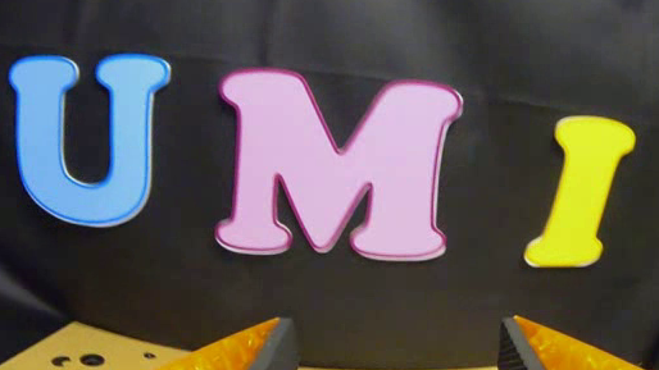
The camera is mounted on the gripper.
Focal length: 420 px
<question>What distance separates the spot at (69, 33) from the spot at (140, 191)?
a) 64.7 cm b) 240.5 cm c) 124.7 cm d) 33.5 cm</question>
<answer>d</answer>
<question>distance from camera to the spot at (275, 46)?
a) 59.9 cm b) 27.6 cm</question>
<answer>a</answer>
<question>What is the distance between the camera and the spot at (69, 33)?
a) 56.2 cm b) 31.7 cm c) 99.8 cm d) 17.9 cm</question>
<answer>a</answer>
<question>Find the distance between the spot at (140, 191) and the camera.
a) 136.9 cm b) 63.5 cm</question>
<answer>b</answer>
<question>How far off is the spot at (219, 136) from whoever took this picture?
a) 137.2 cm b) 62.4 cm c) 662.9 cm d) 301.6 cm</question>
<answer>b</answer>
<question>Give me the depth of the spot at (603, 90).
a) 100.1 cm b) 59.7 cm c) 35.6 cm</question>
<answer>b</answer>
